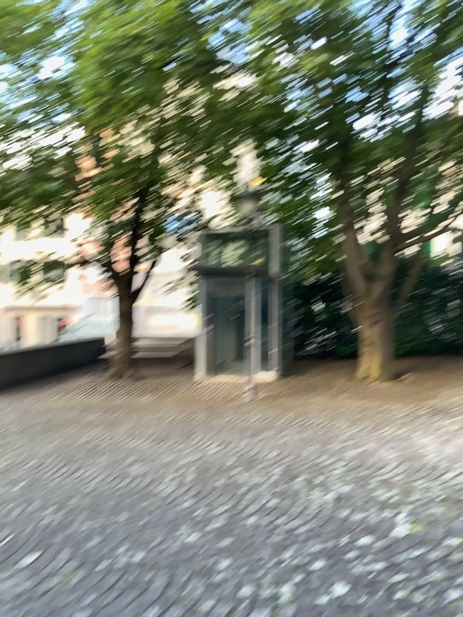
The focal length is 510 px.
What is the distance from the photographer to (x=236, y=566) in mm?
2783

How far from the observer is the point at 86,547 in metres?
3.17

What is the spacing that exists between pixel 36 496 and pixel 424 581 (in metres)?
2.98

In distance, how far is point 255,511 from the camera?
358 cm

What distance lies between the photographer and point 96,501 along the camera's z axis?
3.91m

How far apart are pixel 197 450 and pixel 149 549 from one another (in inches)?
70.6

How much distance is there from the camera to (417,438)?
4.65 meters

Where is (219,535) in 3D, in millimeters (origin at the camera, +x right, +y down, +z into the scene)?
(-70, 1469, 3221)

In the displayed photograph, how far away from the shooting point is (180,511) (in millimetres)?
3654

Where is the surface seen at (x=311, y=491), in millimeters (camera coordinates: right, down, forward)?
(601, 1417, 3816)

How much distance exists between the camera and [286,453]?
4.62 m

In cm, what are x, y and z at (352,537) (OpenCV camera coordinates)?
(73, 142, 308)

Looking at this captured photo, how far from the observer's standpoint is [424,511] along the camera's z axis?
3.32m

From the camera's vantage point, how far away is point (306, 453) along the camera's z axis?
15.0ft
